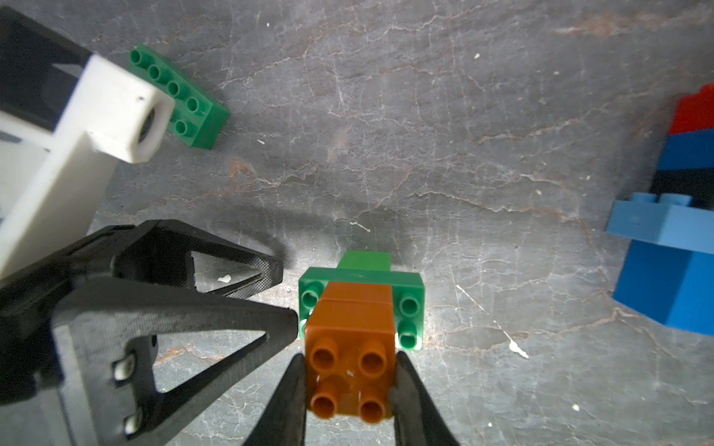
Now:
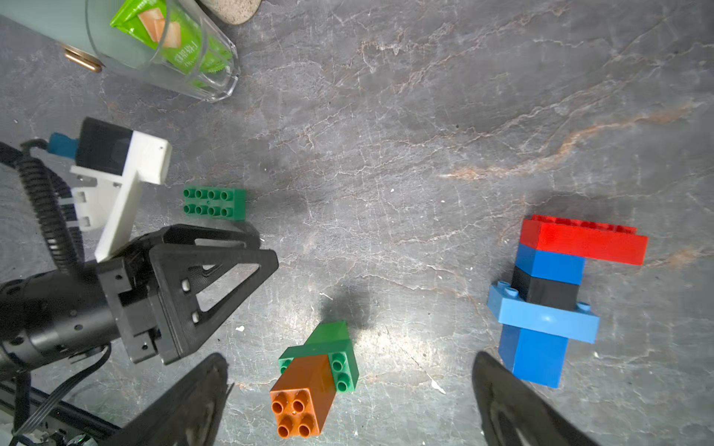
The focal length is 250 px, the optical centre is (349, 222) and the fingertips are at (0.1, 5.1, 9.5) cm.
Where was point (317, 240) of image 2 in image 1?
[349, 140]
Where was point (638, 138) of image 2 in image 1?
out of view
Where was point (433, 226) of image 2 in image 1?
[537, 113]
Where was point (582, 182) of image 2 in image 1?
out of view
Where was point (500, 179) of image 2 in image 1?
[652, 34]
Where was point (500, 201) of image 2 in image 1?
[647, 71]
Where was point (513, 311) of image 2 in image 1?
[686, 225]
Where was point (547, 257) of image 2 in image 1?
out of view
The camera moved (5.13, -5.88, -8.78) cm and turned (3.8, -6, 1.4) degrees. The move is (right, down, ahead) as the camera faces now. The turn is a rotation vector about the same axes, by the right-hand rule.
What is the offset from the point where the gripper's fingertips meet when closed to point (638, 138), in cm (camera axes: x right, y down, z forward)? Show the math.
In image 1: out of view, so can't triangulate
Depth: about 19.0 cm
Right of the camera: about 22.0 cm
Down from the camera: about -6.0 cm
From the fingertips = (right, down, depth) - fingertips = (22.0, -6.0, 19.0) - (0.1, 5.1, 9.5) = (21.9, -11.1, 9.5) cm
Between the fingers? no
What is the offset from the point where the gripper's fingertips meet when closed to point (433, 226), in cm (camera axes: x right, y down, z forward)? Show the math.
In image 1: (537, 113)
Lens distortion: small
Corrected for the turn = (537, 113) rotated by (-3.8, 6, -1.4) degrees = (573, 118)
Disparity in x = 573 - 433 = 140 px
Pixels from centre = 573 - 349 = 224 px
Depth = (focal length * move right - pixels from centre * move ahead) / disparity = (250 * 5.13 - 224 * (-8.78)) / 140 = (1282.5 - (-1966.72)) / 140 = 3249.22 / 140 = 23.2 cm
Right of the camera = (x - centre x) * depth / focal length = (433 - 349) * 23.2 / 250 = 7.8 cm
Down from the camera = (y - centre y) * depth / focal length = (226 - 222) * 23.2 / 250 = 0.4 cm
From the fingertips = (right, down, depth) - fingertips = (7.8, 0.4, 23.2) - (0.1, 5.1, 9.5) = (7.7, -4.7, 13.7) cm
Between the fingers? no
